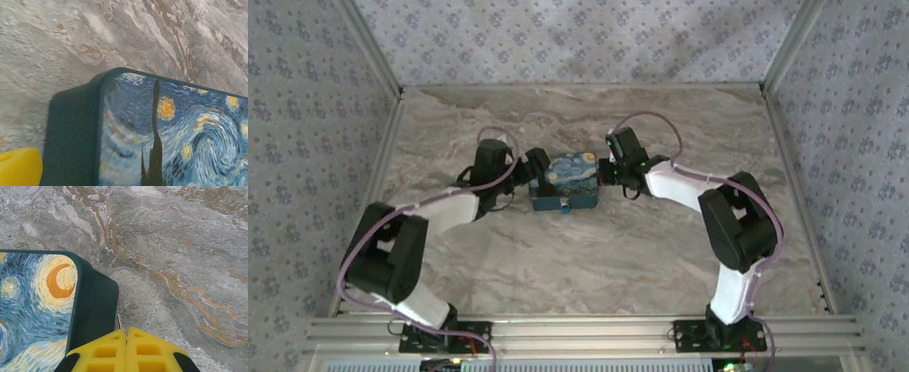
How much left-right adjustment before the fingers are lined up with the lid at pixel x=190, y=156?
Estimate: 1.0 in right.
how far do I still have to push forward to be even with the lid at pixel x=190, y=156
Still 1.1 in.
